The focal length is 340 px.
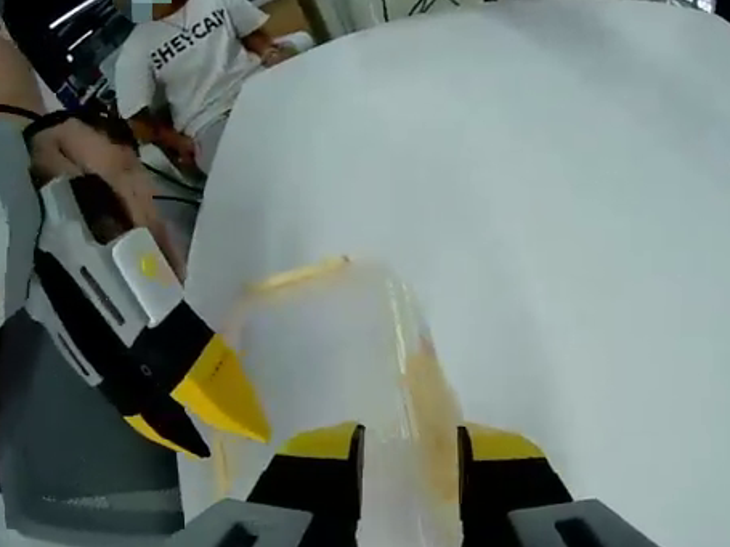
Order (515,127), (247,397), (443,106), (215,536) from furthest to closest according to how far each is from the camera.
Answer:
(443,106) → (515,127) → (247,397) → (215,536)

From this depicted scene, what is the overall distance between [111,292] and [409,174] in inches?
9.87

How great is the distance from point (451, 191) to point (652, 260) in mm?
168

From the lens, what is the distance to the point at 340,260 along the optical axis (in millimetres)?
268

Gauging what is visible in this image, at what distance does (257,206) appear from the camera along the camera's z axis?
34.0 centimetres

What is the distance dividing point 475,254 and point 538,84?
9.27 inches

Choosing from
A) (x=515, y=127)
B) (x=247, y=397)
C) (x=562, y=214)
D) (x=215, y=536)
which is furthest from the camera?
(x=515, y=127)

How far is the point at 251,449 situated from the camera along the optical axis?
22.1 centimetres

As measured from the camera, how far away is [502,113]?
29.1 cm

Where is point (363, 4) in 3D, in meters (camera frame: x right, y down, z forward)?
(-0.069, -1.792, 1.742)

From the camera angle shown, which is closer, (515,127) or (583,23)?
(515,127)

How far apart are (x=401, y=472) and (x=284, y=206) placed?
25.5cm

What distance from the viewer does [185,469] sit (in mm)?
232

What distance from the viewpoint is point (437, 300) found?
22.5 centimetres

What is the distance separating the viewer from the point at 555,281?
20.1 cm

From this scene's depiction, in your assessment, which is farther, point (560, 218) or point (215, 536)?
point (560, 218)

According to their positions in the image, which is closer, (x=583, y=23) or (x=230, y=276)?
(x=230, y=276)

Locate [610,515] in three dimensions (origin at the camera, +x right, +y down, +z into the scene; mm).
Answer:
(50, 52, 43)

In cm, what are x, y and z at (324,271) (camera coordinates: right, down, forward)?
(-3.2, -0.1, 26.8)

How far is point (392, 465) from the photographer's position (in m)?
0.185

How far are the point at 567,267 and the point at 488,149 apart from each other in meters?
0.130

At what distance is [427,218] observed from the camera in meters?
0.259

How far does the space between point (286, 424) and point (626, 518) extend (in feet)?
0.776
